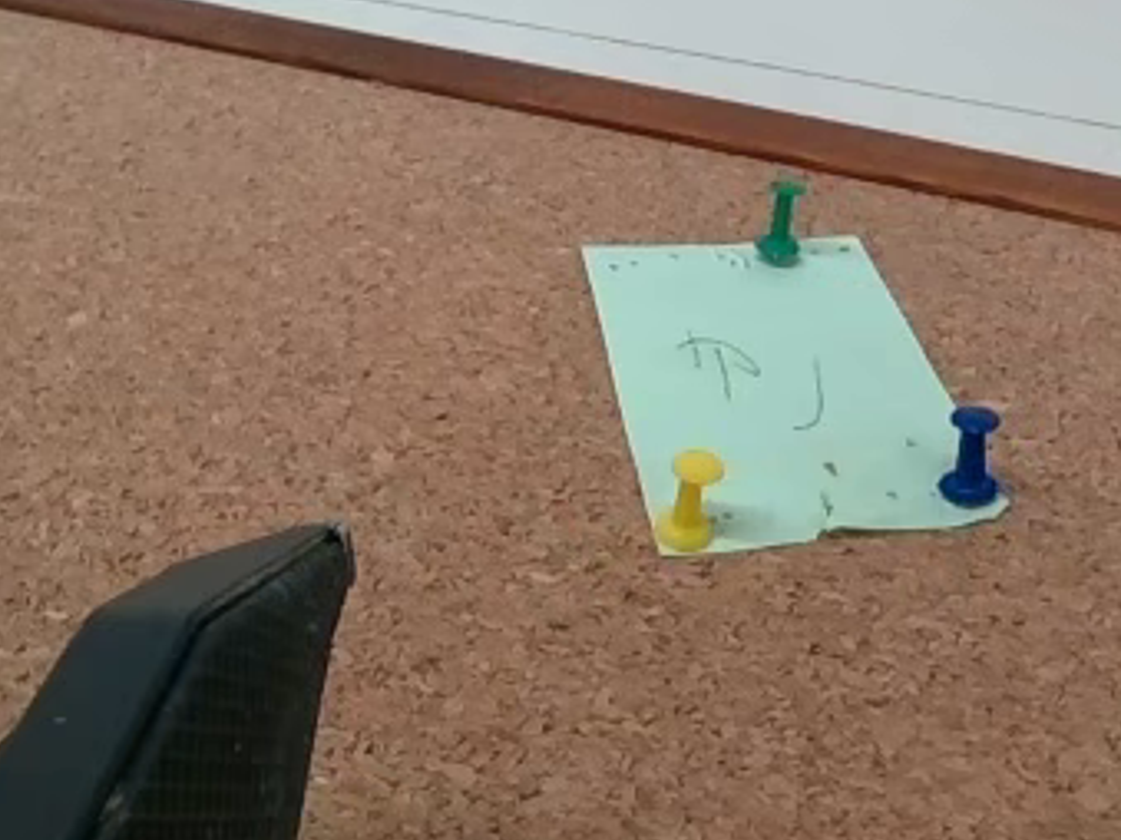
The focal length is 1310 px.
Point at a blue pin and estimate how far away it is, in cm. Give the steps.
Location: (970, 458)
Endpoints: (968, 405), (968, 507)
Span in the image = 507 - 405 = 102 px
Actual span ≈ 1.4 cm
Distance from the camera = focal length * actual span / span in the image = 1310 * 1.4 / 102 = 18.0 cm
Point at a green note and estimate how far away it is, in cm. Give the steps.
Location: (782, 395)
Endpoints: (623, 406), (931, 370)
Span in the image = sqrt((931 - 623)^2 + (406 - 370)^2) = 310 px
Actual span ≈ 5.0 cm
Distance from the camera = focal length * actual span / span in the image = 1310 * 5.0 / 310 = 21.1 cm
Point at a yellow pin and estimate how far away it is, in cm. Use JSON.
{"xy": [692, 497], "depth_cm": 17.0}
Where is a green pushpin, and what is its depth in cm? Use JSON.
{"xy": [782, 219], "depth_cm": 22.8}
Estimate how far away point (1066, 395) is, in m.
0.205
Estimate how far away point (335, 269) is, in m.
0.221
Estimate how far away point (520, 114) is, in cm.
26.9
